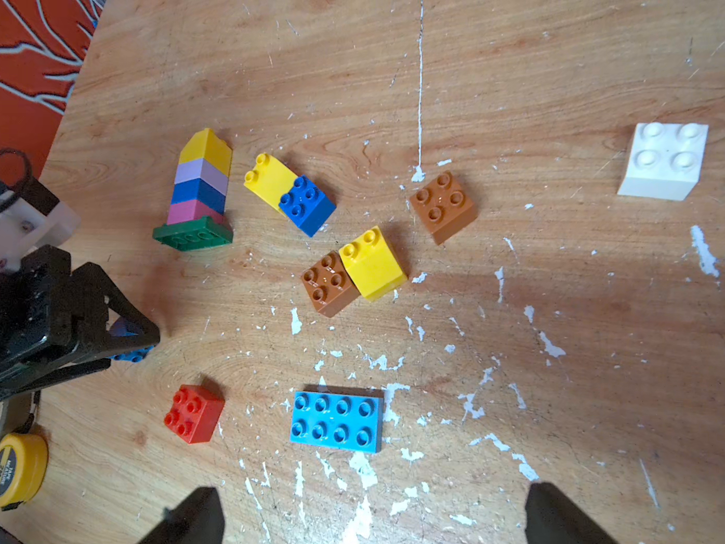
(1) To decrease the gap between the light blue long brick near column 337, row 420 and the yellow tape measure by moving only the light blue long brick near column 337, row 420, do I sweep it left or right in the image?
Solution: Left.
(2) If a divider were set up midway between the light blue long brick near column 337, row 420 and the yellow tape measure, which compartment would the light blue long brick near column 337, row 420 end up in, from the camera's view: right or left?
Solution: Right.
